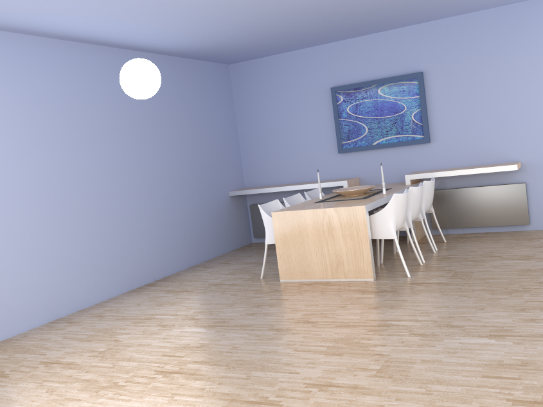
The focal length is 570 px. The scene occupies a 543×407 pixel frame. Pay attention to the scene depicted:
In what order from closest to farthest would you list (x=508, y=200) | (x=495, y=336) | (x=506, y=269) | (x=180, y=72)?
(x=495, y=336) → (x=506, y=269) → (x=508, y=200) → (x=180, y=72)

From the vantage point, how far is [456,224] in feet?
23.4

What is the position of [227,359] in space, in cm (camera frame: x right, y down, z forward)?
(-29, 103, 377)

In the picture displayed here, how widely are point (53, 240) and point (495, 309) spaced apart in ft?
13.1

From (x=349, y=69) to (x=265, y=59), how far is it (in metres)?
1.30

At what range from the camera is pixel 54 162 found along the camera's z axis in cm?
559

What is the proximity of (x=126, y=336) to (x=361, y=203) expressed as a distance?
247 centimetres

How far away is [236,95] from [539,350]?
242 inches

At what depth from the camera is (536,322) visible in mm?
3669

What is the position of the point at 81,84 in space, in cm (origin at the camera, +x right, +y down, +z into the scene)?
(-196, -124, 596)

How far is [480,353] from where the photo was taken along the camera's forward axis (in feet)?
10.8

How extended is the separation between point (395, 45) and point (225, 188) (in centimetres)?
304

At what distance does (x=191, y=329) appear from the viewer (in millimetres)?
4564

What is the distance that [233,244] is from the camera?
8.23 m

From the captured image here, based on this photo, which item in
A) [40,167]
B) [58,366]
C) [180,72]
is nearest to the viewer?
[58,366]

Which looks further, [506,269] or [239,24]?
[239,24]

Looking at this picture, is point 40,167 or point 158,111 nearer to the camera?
point 40,167

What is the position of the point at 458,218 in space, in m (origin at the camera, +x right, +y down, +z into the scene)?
(2.35, 0.19, 7.10)

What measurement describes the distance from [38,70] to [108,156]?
1153 millimetres

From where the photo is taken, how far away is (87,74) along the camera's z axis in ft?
19.8

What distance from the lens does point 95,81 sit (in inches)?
241

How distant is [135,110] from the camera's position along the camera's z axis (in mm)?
6628

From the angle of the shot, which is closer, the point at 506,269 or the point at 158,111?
the point at 506,269
